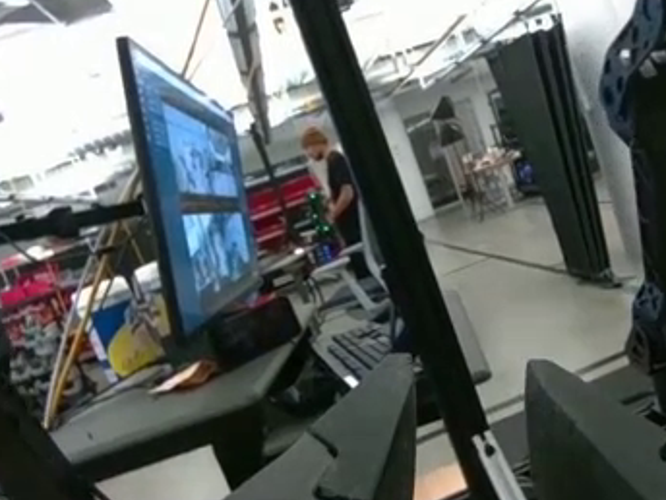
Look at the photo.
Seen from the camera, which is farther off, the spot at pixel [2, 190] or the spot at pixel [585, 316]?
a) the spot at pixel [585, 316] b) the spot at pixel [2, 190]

b)

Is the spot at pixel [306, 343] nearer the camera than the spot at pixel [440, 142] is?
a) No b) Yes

b)

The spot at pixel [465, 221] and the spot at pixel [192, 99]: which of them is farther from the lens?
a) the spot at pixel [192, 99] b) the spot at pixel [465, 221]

b)

